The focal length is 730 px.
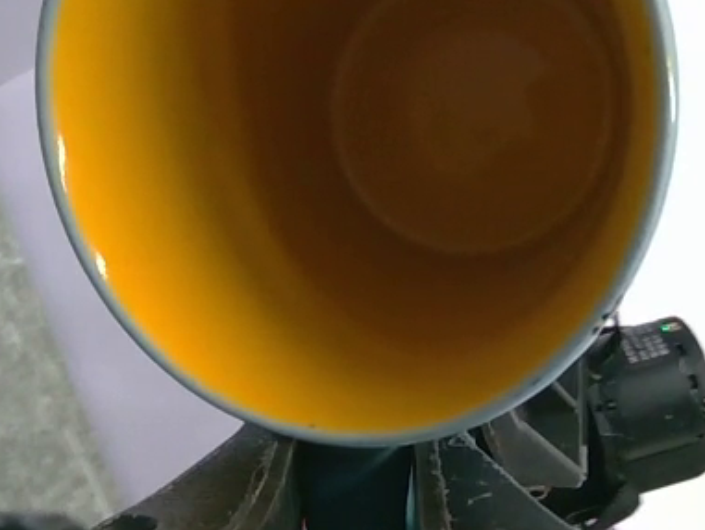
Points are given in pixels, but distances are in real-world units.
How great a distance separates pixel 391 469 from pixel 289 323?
0.028 m

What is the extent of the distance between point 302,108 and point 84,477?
2.135 feet

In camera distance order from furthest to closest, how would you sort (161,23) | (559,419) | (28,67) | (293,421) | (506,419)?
(28,67)
(559,419)
(506,419)
(161,23)
(293,421)

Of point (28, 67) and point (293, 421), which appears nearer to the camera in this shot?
point (293, 421)

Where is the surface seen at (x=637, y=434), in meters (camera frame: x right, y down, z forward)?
(0.119, 0.071, 0.292)

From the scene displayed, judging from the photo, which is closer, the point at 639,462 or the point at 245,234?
the point at 245,234

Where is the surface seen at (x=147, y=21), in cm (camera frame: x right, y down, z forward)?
(-2.9, -3.4, 10.7)

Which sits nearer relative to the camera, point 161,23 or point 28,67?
point 161,23

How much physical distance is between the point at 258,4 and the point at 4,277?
676 mm

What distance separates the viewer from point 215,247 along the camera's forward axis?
11.6 cm

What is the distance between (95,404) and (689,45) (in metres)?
0.721

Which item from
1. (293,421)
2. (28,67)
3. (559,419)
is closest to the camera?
(293,421)

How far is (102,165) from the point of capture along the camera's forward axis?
10.0 centimetres

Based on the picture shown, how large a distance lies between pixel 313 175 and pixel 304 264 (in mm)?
22

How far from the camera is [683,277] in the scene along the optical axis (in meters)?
0.730

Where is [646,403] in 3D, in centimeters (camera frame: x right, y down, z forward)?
(12.2, 5.7, 29.0)

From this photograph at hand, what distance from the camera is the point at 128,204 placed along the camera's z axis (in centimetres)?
10.2

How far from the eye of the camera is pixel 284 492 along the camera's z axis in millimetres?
90

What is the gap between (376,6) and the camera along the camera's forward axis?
14.4 cm

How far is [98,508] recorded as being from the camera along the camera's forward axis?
69.7cm

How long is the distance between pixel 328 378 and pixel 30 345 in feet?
2.254

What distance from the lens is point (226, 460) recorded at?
0.097 meters

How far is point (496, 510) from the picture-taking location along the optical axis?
8.0 centimetres
